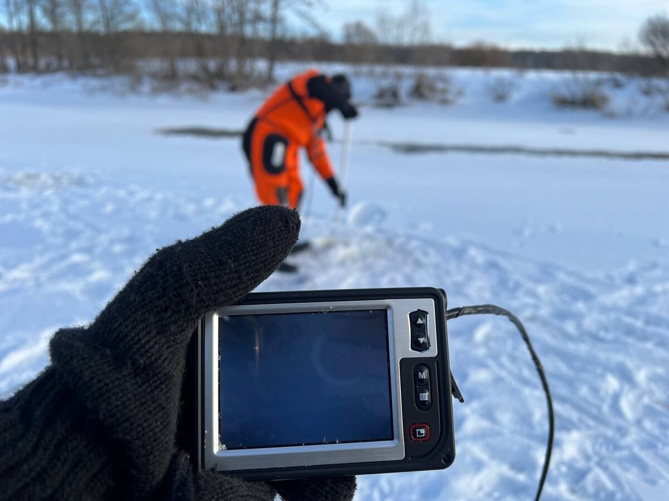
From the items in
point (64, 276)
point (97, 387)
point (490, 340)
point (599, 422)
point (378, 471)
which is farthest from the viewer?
point (64, 276)

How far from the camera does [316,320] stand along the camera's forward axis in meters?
1.27

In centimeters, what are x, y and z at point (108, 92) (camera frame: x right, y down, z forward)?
(-738, -516, 1725)

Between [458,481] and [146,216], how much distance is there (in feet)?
13.1

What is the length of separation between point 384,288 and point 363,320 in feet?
0.33

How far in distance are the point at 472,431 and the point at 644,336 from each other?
1.47 metres

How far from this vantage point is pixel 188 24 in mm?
18188

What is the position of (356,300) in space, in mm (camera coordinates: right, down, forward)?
(52, 120, 1258)

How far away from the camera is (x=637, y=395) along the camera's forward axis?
101 inches

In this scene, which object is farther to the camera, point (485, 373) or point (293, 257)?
point (293, 257)

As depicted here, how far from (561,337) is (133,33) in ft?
68.9

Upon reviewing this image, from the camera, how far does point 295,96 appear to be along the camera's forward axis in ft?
13.5

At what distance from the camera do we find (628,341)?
9.96ft

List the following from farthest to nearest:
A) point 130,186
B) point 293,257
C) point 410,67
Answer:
point 410,67 > point 130,186 > point 293,257

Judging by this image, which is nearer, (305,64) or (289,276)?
(289,276)

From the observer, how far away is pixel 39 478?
3.25ft

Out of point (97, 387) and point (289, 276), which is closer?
point (97, 387)

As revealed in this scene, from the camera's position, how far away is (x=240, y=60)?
685 inches

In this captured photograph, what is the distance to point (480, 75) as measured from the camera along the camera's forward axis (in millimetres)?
17516

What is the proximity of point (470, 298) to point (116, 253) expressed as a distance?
270 centimetres

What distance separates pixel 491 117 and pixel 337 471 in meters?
14.1

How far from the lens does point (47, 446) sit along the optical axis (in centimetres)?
101

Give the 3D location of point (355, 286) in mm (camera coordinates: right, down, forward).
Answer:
(151, 257, 3717)
